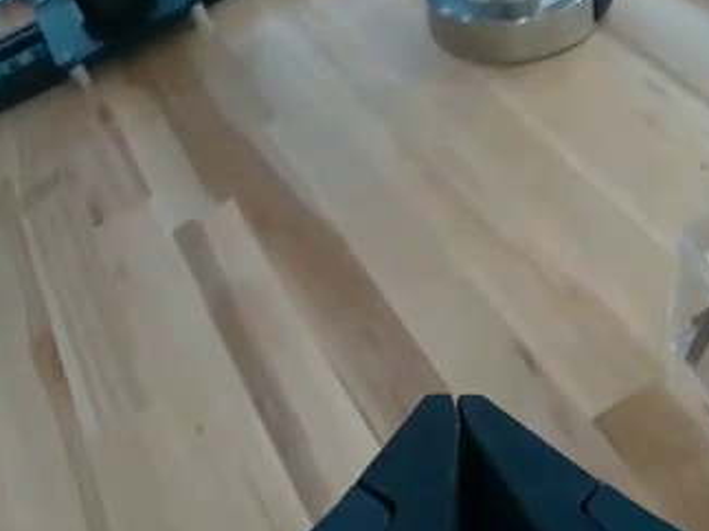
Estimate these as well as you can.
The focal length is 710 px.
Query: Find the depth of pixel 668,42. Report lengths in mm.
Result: 449 millimetres.
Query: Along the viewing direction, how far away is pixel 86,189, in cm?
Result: 50.6 centimetres.
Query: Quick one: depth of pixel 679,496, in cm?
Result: 28.5 centimetres.
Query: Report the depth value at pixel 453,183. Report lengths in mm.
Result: 424 millimetres.
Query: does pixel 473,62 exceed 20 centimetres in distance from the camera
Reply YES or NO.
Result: YES.
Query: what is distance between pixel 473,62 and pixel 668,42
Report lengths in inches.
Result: 4.9 inches.
